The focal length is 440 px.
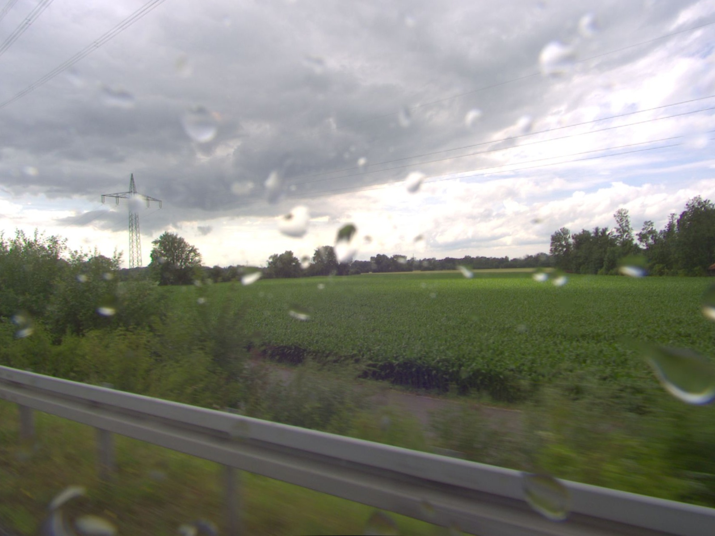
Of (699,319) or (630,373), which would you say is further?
(699,319)

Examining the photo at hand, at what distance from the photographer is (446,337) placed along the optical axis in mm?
27808

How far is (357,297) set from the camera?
73.8 m

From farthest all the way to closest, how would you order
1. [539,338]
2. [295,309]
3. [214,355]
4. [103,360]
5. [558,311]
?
[295,309]
[558,311]
[539,338]
[214,355]
[103,360]

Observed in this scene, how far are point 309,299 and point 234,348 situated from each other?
2231 inches

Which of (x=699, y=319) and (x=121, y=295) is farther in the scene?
(x=699, y=319)

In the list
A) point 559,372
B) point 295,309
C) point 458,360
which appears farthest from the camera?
point 295,309

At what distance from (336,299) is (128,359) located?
59.8 meters

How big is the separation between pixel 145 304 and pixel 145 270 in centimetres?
157

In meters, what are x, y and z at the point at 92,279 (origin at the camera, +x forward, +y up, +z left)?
(13.70, -0.36, 8.39)

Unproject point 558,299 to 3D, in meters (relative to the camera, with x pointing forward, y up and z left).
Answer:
(57.51, -3.95, -26.09)

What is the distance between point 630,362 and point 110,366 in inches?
788

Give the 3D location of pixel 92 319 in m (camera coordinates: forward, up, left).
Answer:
(13.26, -1.51, 8.13)

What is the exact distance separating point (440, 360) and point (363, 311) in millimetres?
25890

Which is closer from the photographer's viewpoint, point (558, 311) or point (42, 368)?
point (42, 368)

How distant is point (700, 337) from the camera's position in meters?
28.0

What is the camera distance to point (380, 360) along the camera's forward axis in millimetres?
23415

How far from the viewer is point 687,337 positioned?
2782 centimetres

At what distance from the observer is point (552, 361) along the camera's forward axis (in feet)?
67.2

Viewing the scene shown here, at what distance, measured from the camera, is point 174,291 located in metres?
14.5

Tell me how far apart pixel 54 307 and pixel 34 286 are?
2480 mm

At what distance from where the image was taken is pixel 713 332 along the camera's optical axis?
29084 mm

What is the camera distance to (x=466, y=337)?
27.6 m
